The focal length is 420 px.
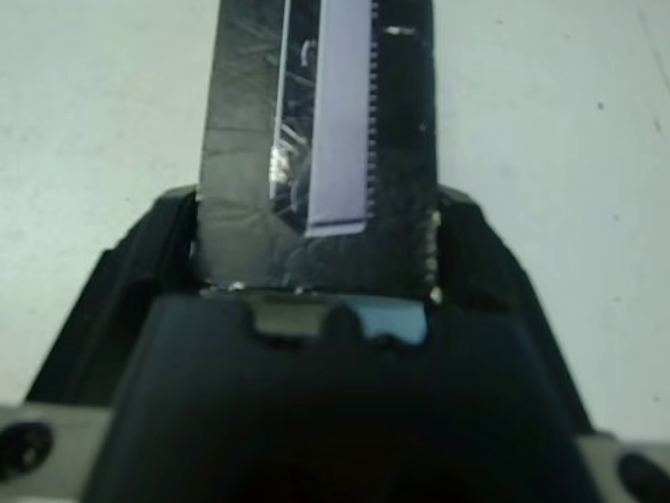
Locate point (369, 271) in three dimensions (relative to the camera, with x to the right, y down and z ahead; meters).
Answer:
(0.007, 0.004, 0.092)

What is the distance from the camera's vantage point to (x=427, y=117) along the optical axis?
102 mm

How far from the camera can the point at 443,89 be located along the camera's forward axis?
6.44 inches

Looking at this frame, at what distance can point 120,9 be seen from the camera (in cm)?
13.2

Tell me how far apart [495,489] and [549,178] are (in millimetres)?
149

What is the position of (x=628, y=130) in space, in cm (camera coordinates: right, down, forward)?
(12.9, -5.4, 18.9)

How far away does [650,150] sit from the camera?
19.0 cm

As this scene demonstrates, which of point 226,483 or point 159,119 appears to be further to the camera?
point 159,119

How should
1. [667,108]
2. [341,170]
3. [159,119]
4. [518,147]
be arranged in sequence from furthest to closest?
[667,108] → [518,147] → [159,119] → [341,170]

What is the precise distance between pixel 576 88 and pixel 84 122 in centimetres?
19.6

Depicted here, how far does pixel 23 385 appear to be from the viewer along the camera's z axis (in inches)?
3.79

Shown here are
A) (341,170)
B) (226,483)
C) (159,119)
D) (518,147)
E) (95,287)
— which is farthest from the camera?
(518,147)

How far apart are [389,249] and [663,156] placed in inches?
6.70

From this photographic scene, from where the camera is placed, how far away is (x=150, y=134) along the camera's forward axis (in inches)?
4.84

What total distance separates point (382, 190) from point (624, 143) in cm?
14.8

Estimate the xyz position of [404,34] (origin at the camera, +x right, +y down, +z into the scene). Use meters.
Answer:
(0.018, -0.056, 0.107)

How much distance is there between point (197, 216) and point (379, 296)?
0.145 ft

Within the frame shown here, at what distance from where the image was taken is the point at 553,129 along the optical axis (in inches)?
6.89

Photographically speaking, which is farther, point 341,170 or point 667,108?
point 667,108

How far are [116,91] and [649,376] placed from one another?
201 millimetres

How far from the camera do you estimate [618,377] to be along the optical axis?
0.147 metres

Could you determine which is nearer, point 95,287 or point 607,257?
point 95,287

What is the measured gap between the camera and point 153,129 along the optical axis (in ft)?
0.406
